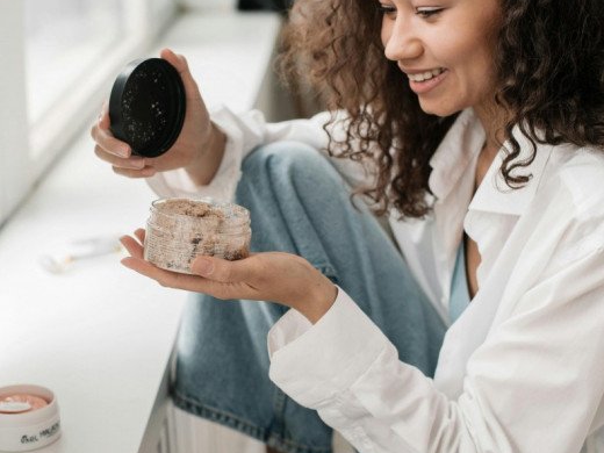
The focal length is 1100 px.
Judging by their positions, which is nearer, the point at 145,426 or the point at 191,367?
the point at 145,426

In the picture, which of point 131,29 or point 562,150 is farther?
point 131,29

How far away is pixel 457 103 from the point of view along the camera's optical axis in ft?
3.94

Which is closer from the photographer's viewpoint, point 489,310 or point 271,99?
point 489,310

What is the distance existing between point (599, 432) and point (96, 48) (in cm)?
173

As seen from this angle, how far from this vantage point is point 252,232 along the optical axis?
1.34 metres

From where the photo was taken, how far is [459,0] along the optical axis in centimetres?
111

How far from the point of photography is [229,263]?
953mm

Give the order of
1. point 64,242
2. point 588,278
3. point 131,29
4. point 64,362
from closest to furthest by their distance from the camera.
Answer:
point 588,278 < point 64,362 < point 64,242 < point 131,29

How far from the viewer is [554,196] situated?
1103 millimetres

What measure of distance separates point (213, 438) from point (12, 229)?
0.45 m

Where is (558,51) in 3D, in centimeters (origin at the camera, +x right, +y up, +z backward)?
(26, 18, -111)

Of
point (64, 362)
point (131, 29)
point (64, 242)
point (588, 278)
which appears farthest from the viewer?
point (131, 29)

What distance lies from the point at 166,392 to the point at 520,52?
0.56 metres

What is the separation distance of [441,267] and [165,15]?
1915 mm

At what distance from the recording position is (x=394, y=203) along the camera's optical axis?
4.67ft

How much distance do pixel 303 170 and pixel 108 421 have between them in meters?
0.41

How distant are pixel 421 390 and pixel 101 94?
139 centimetres

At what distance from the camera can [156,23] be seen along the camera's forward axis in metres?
2.95

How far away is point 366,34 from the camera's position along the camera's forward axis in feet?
4.50

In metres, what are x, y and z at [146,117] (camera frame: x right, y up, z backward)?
(-0.16, 0.11, -1.14)

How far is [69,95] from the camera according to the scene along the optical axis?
7.35 feet

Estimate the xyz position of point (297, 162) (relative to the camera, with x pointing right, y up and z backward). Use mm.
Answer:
(-5, 79, -1348)
